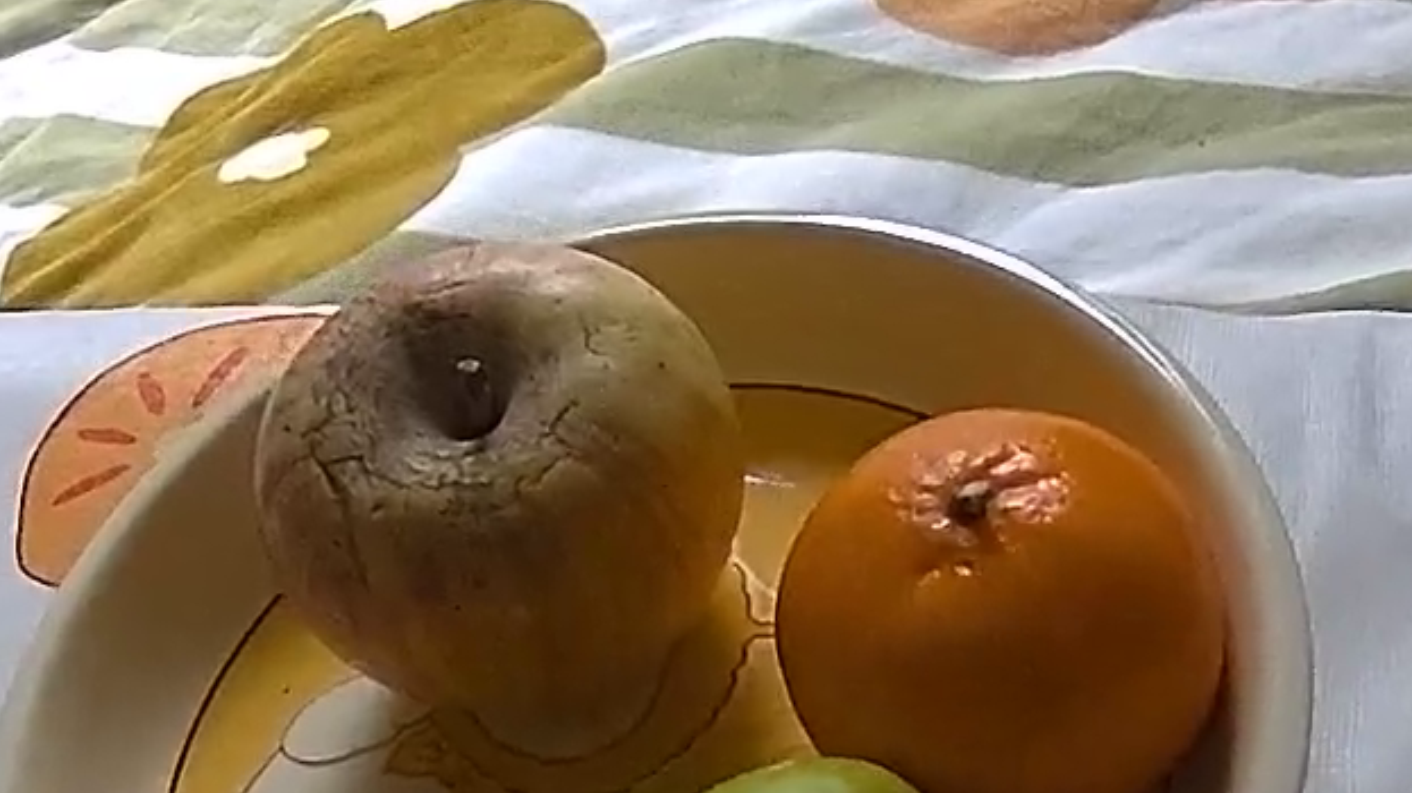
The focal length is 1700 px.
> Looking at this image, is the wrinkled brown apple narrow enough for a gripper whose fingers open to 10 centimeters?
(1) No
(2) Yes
(2)
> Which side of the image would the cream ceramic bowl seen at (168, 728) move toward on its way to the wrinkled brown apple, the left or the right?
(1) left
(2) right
(2)
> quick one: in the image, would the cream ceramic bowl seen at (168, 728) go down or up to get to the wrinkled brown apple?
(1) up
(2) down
(1)
